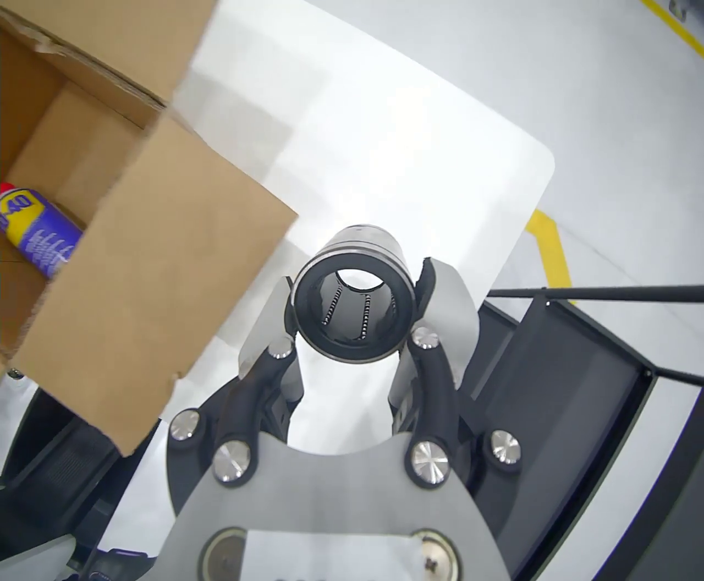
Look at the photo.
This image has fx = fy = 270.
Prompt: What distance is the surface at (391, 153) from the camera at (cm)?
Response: ~34.3 centimeters

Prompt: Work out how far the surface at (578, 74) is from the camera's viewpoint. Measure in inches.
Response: ~40.2 inches

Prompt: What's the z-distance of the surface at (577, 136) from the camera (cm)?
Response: ~101.4 centimeters

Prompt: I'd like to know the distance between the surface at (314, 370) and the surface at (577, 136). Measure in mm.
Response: ~1430 millimeters

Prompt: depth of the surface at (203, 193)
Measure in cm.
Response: ~18.4 centimeters

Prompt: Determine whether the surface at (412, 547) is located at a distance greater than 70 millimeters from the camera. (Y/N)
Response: N

